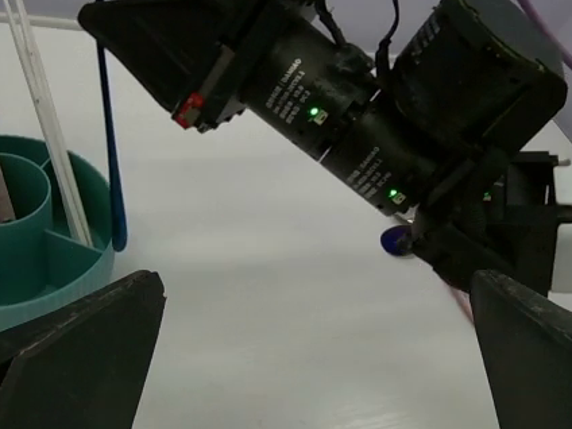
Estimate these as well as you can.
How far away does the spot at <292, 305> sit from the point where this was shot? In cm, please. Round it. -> 49
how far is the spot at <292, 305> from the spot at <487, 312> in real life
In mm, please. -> 368
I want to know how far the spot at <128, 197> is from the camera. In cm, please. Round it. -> 52
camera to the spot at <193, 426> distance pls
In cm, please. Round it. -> 40
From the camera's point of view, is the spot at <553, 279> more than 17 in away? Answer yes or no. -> No.
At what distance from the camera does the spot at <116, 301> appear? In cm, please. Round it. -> 12
